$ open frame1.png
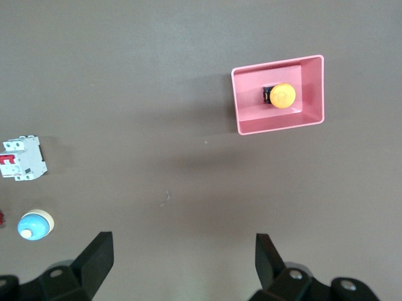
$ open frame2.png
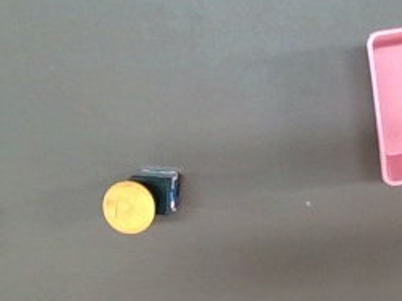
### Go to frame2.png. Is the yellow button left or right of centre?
left

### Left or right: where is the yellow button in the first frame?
right

